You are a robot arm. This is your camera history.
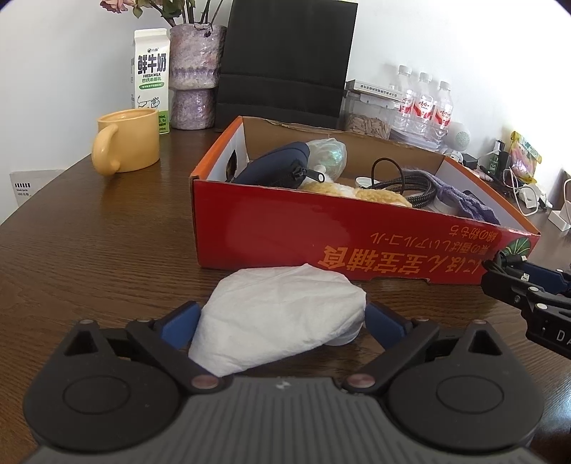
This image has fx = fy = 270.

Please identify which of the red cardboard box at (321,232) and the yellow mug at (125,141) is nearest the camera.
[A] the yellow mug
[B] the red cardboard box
B
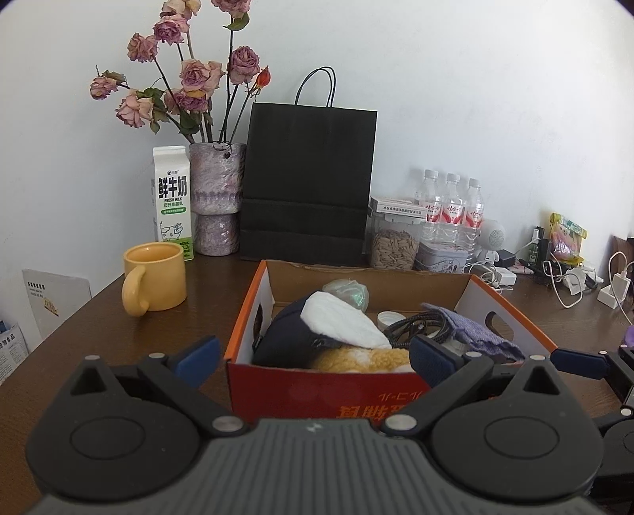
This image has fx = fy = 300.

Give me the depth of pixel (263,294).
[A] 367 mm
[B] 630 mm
A
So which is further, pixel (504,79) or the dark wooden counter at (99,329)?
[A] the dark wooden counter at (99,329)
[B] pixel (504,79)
B
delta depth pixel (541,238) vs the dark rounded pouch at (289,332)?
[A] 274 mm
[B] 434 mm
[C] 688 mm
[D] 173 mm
B
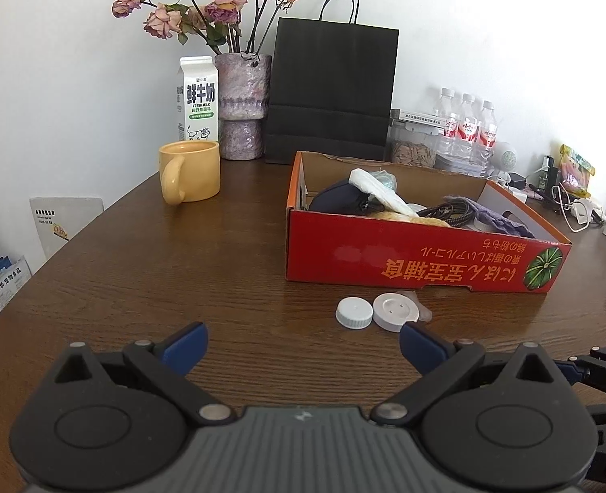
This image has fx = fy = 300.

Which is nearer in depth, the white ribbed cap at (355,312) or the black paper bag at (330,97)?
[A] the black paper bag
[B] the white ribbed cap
B
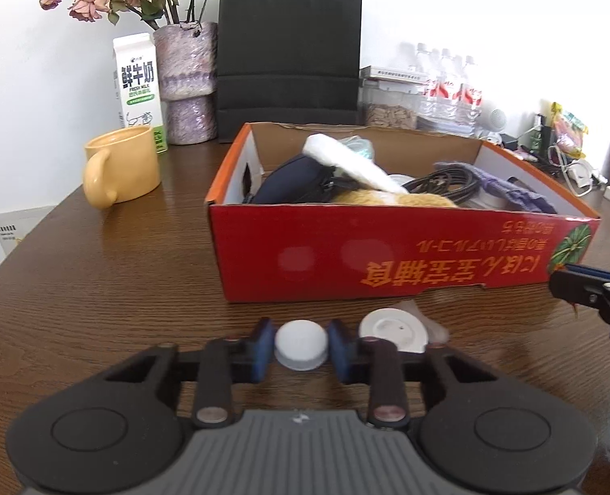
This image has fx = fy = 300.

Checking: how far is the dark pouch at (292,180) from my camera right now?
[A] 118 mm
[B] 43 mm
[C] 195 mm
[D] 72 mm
C
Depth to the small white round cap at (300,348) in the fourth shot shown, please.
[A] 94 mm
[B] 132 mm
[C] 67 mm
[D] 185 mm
B
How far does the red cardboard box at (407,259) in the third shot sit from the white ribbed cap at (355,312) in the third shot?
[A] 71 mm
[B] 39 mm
A
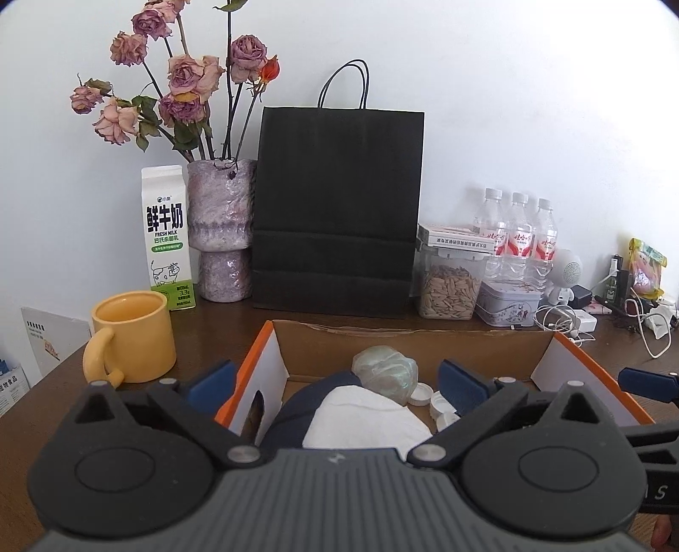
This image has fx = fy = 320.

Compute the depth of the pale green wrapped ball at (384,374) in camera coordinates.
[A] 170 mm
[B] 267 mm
B
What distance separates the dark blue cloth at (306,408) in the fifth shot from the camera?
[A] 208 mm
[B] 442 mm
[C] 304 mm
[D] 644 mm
A
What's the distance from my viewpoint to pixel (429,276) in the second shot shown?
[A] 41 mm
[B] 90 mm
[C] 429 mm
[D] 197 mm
C
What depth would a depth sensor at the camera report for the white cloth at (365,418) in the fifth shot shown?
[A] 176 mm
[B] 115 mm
A
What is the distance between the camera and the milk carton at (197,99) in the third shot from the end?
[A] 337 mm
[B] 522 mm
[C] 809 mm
B
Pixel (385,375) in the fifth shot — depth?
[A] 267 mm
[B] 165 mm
A
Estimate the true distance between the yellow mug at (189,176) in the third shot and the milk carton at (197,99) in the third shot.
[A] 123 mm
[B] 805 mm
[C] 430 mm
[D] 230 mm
D
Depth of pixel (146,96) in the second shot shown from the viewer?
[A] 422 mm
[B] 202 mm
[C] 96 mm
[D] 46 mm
A
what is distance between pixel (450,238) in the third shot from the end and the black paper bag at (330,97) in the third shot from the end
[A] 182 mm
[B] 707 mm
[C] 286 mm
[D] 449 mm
D
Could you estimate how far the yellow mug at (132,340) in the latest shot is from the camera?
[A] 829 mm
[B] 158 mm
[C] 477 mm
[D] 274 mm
D
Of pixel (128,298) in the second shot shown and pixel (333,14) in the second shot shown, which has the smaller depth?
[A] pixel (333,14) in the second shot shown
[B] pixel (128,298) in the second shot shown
B
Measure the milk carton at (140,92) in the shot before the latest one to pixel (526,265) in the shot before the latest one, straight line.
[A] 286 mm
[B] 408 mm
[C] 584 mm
C
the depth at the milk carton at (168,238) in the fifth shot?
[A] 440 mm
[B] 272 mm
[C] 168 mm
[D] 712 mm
A
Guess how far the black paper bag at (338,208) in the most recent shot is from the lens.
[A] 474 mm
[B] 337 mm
A
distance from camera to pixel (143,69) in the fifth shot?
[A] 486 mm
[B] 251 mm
A
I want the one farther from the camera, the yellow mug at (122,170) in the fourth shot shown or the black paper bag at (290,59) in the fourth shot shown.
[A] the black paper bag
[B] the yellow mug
A
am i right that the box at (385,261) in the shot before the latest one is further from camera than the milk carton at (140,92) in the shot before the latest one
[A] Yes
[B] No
B
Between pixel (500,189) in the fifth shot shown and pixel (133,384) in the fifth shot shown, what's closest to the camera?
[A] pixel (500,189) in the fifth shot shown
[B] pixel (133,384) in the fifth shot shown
B
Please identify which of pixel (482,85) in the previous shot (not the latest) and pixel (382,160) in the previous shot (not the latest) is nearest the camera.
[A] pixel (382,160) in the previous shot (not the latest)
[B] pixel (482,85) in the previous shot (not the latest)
A
